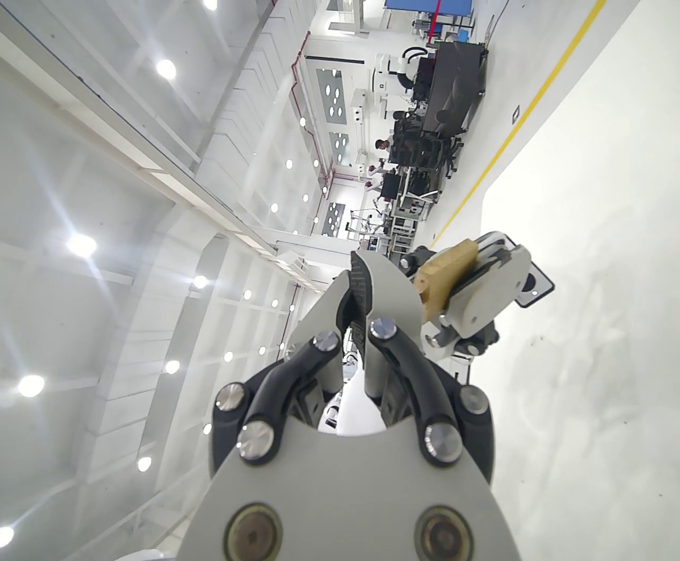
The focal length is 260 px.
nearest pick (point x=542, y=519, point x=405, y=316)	point x=405, y=316
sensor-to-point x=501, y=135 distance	2.4m
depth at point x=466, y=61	3.2m
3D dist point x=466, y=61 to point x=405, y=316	4.5m
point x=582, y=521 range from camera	0.2m
